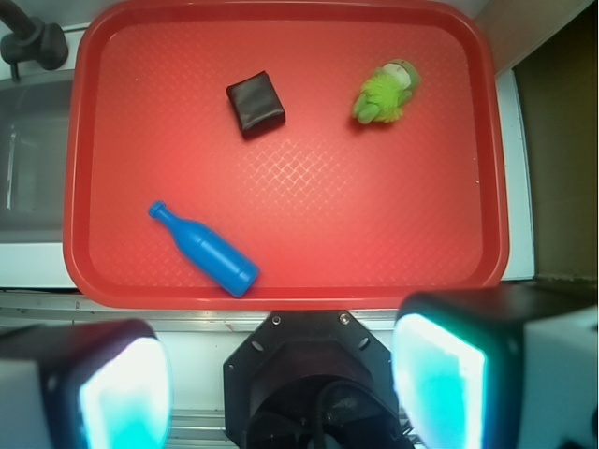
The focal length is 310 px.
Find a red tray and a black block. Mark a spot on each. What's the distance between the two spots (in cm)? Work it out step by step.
Red tray: at (375, 235), depth ≈ 29.2 cm
Black block: at (255, 102), depth ≈ 28.0 cm
Gap across the image ≈ 16.6 cm
Depth gap = 29.2 - 28.0 = 1.2 cm
Total distance = sqrt(gap across the image^2 + depth gap^2) = sqrt(16.6^2 + 1.2^2) = 16.6 cm
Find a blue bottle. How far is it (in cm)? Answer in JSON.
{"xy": [203, 251], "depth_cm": 26.6}
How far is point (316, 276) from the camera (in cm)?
28.8
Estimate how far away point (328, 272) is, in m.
0.29
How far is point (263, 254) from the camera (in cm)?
28.8
